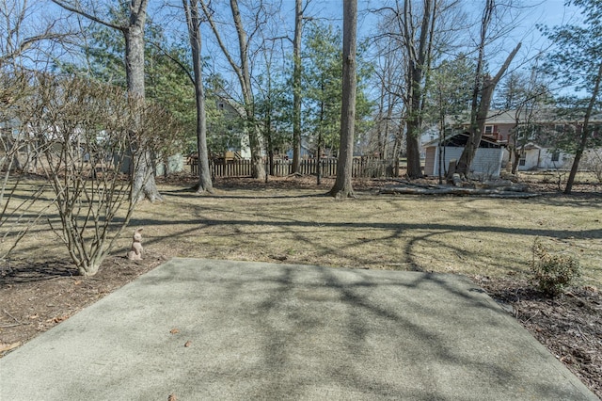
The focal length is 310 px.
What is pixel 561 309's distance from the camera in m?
2.81

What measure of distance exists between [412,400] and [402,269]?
2.24 metres

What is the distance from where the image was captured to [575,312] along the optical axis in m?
2.73

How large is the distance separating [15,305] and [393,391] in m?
3.02

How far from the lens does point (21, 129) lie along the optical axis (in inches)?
90.3

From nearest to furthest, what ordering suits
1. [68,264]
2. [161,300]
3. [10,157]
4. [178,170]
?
[10,157], [161,300], [68,264], [178,170]

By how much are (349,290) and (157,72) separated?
53.6 ft

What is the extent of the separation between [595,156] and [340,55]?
44.4ft

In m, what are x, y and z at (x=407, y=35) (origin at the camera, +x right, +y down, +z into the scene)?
(5.61, -8.67, 16.36)

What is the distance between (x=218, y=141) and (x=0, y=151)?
1475cm

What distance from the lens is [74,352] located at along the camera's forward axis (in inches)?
79.9

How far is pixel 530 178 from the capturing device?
1956 centimetres

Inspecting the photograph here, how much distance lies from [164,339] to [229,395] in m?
0.79

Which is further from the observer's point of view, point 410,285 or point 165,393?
point 410,285

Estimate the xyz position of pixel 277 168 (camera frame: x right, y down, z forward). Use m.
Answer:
(-1.35, -1.84, 18.22)

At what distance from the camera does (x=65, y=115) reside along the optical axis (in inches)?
99.5

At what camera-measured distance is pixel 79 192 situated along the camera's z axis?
2.91m

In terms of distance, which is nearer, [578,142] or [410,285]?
[410,285]

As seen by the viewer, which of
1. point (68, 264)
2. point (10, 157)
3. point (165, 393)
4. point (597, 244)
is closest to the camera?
point (165, 393)

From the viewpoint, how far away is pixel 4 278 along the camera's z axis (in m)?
3.12

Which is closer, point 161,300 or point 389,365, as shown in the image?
point 389,365

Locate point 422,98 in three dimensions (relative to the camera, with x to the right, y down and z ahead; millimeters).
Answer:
(5655, -4738, 14453)

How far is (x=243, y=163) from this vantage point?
17.8m
